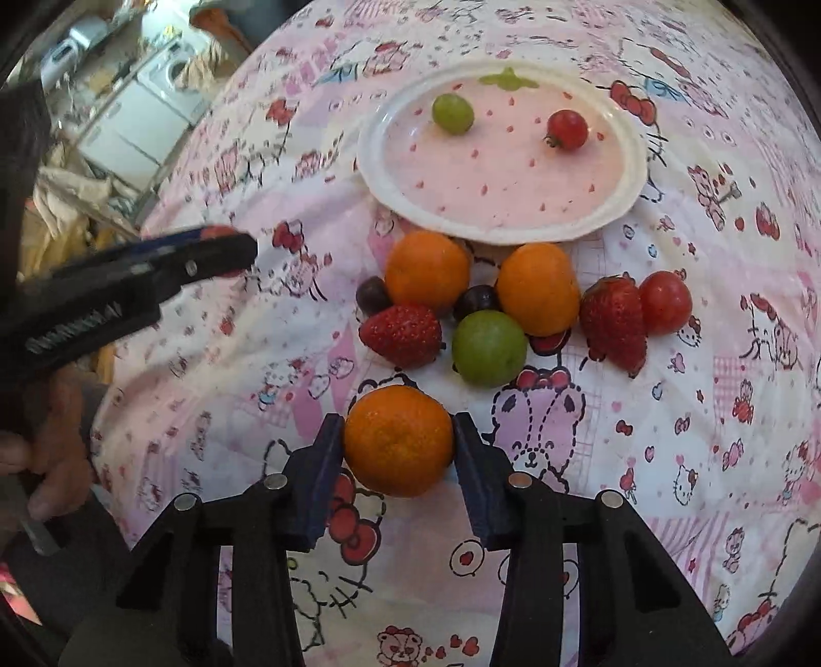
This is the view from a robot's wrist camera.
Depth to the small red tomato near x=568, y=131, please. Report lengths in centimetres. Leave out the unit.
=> 15.2
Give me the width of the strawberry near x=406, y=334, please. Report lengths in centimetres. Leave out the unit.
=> 3.6
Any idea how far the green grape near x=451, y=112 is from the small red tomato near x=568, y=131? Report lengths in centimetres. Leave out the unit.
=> 8.4
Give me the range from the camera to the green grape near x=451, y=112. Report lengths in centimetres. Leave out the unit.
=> 18.2
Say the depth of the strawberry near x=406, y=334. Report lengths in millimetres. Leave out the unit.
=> 136
